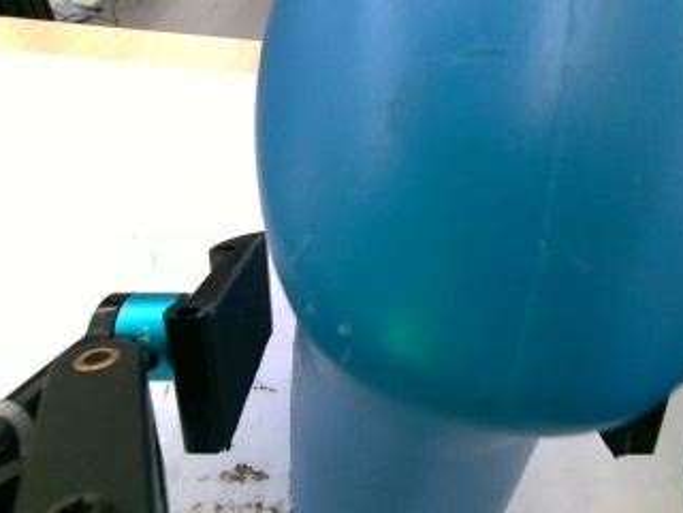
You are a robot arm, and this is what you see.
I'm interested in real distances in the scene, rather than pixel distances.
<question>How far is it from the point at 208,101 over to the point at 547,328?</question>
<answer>34.5 centimeters</answer>
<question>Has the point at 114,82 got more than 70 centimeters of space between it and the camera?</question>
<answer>no</answer>
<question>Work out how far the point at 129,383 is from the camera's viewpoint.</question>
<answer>6.6 centimeters</answer>
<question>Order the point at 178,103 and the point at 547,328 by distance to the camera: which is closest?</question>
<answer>the point at 547,328</answer>
